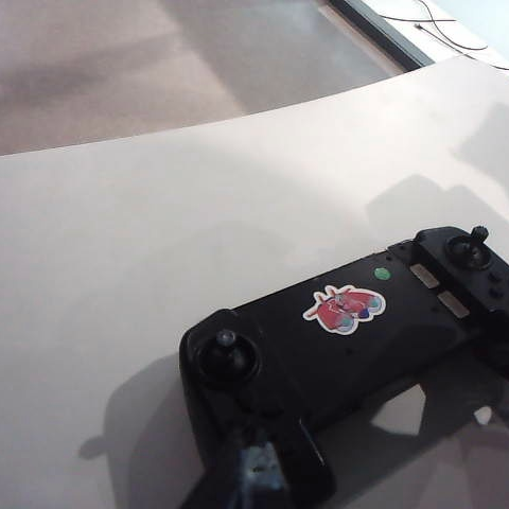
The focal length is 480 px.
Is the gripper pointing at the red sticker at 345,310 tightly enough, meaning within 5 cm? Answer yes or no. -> no
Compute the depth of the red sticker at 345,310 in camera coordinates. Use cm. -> 27.8
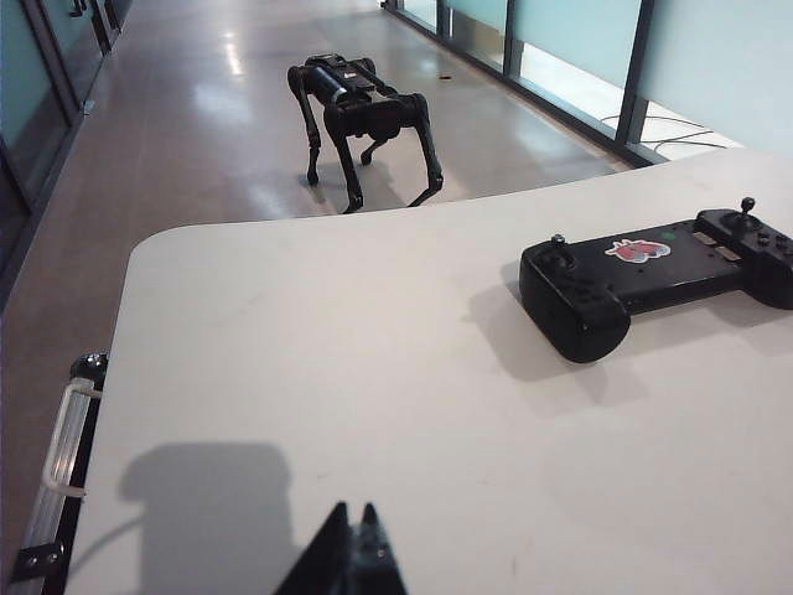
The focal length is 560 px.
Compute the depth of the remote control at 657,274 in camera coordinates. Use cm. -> 42.7
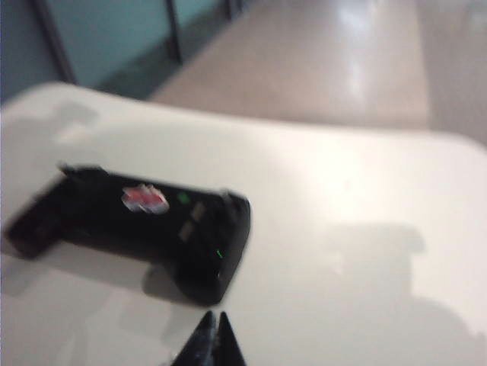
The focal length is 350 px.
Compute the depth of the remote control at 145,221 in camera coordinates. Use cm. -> 32.7
